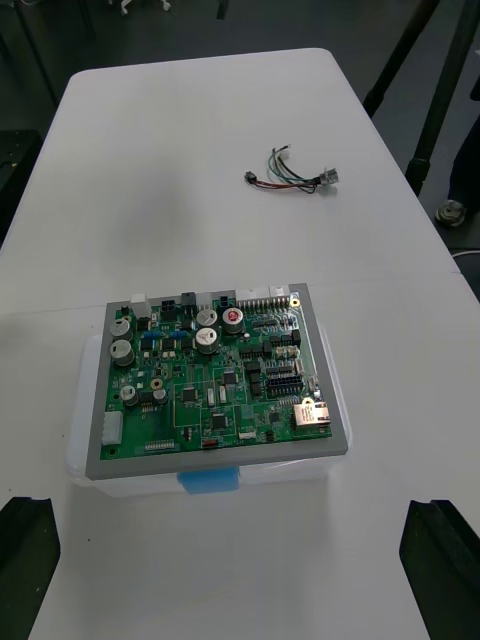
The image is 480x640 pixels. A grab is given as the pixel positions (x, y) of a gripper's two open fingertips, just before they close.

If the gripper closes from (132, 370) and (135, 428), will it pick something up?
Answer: Yes

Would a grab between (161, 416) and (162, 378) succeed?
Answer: Yes

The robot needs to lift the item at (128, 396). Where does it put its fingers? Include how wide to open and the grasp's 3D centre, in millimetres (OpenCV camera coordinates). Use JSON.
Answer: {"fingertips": [[109, 407], [181, 387]], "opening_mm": 58, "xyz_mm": [-70, 61, 312]}

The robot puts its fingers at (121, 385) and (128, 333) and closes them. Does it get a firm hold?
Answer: No

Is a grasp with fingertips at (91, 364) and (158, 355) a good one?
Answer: Yes

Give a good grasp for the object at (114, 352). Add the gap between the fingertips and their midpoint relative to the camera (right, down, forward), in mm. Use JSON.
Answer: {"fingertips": [[94, 359], [154, 349]], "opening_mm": 52, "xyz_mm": [-93, 28, 335]}

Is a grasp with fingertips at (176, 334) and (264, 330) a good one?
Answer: Yes

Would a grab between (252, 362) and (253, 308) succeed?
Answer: No

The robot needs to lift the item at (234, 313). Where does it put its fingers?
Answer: [[184, 339], [256, 327]]

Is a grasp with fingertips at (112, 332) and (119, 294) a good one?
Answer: No

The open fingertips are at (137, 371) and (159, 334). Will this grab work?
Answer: No

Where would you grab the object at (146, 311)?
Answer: [[130, 326], [155, 296]]

